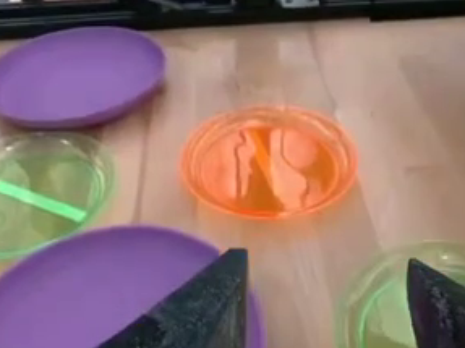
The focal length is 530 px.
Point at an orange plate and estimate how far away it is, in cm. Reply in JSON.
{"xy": [269, 161], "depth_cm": 47.2}
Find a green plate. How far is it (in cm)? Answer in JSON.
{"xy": [20, 196], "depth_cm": 44.2}
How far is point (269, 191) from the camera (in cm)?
44.3
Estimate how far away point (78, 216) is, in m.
0.424
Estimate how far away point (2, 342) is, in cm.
32.6
